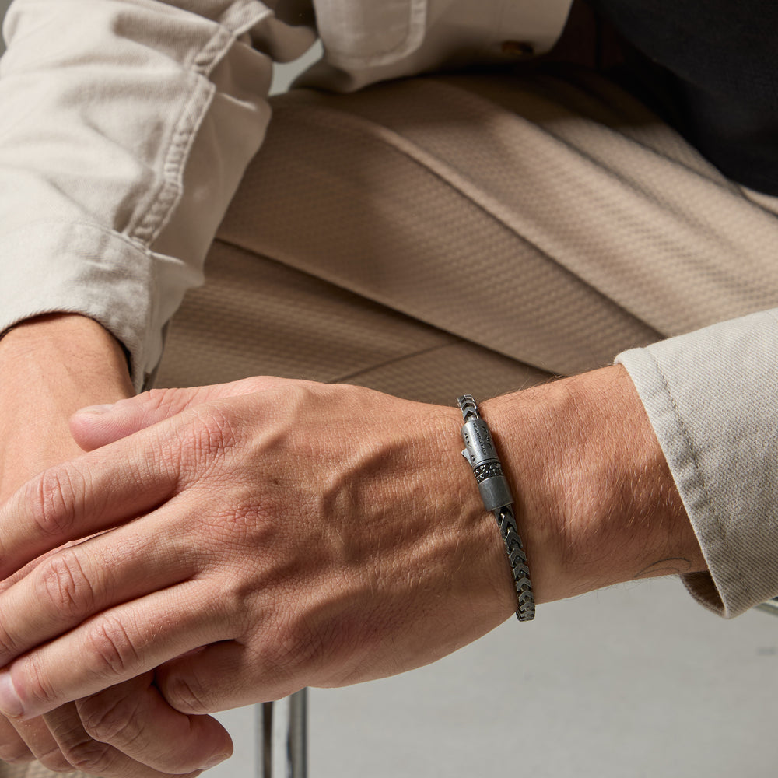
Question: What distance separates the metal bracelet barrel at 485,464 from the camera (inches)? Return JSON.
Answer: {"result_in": 13.8}

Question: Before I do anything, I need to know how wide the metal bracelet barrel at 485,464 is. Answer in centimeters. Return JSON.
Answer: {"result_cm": 0.8}

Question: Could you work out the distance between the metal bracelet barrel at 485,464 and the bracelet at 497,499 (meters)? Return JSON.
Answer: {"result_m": 0.011}

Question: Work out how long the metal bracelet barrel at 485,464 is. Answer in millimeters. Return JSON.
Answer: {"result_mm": 27}

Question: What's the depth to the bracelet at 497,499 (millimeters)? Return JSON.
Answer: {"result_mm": 346}

